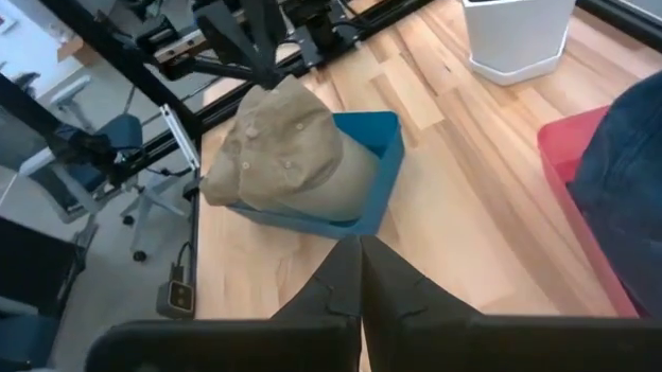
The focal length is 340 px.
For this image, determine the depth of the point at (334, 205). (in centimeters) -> 46.8 centimeters
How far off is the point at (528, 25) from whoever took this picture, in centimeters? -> 42.0 centimeters
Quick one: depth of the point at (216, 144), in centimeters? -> 76.9 centimeters
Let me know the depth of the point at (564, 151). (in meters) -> 0.381 meters
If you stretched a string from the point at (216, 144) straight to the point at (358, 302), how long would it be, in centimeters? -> 76.1 centimeters
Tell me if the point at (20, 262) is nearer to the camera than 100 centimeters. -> no
